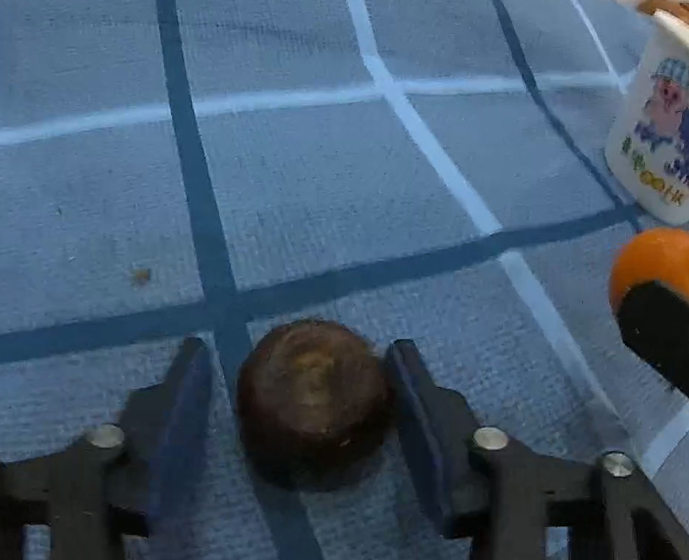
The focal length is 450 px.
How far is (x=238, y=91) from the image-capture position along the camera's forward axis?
0.195 metres

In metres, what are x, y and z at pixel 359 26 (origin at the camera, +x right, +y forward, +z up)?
(0.012, 0.224, 0.140)

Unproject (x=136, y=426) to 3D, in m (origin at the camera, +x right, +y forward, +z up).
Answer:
(-0.040, 0.079, -0.030)

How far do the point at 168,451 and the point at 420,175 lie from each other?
0.487 ft

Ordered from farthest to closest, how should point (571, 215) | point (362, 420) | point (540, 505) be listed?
1. point (571, 215)
2. point (362, 420)
3. point (540, 505)

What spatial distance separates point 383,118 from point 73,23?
0.547 feet

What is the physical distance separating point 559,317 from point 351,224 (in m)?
0.086

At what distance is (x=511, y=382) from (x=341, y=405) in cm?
6.5

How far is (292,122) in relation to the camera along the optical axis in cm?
19.1

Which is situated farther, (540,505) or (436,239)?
(436,239)

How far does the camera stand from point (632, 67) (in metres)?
0.294

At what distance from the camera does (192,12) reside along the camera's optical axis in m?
0.194

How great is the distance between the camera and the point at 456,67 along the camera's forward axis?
0.239 m

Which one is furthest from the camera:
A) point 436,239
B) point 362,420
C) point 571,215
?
point 571,215

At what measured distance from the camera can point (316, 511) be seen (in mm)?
109

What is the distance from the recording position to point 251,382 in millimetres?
106

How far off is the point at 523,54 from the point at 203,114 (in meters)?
0.209

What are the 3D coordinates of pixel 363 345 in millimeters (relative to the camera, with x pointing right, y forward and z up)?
(5, 114, -17)

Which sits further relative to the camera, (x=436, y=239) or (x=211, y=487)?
(x=436, y=239)

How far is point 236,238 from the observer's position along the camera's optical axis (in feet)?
0.495

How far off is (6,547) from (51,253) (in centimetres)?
10.6

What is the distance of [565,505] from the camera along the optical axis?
0.071m
